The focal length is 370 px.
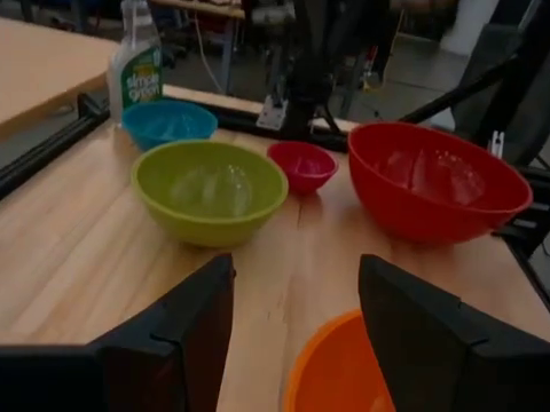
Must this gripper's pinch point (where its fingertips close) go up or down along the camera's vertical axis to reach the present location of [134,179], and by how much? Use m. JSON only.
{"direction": "up", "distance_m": 0.051}

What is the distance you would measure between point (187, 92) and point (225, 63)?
233.9 centimetres

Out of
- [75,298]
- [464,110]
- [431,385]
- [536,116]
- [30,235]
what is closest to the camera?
[431,385]

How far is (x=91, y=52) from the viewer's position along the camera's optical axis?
88.5 centimetres

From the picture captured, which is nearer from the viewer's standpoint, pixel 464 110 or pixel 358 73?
pixel 464 110

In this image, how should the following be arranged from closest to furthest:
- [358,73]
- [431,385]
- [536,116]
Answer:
1. [431,385]
2. [536,116]
3. [358,73]

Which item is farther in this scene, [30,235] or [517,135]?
[517,135]

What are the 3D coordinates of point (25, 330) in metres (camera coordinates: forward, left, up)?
(0.341, 0.234, -0.117)

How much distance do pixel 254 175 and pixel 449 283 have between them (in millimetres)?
298

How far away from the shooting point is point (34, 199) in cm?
48.5

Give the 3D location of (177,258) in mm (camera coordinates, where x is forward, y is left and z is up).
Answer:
(446, 119, -63)

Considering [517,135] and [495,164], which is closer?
[495,164]

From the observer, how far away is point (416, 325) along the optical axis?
0.242 ft

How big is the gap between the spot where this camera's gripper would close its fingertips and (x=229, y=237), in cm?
32.2

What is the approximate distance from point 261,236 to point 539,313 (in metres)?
0.371

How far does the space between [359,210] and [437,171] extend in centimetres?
14.1

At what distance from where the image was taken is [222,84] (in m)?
3.154

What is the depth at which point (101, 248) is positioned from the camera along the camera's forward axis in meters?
0.436

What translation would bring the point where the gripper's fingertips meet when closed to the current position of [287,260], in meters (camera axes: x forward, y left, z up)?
(0.367, -0.006, -0.050)

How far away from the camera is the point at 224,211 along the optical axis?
0.510 meters

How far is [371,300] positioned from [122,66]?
65.3cm

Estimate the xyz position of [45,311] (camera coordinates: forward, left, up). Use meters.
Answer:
(0.360, 0.227, -0.105)

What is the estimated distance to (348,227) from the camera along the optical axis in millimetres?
557

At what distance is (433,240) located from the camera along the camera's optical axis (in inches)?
18.53

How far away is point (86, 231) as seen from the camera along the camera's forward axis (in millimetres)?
454

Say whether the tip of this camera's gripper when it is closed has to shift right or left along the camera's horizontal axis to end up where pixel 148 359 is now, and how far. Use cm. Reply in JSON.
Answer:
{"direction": "left", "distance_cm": 2.6}

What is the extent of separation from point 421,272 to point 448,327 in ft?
1.537
